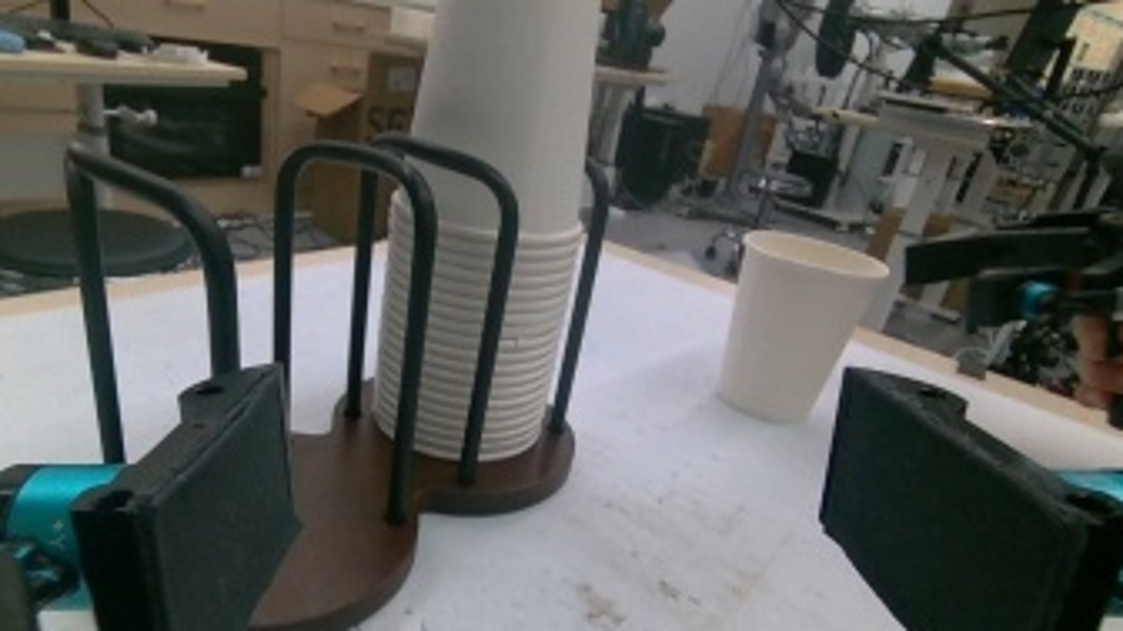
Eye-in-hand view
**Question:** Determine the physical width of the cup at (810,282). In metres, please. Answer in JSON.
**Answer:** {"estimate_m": 0.059}

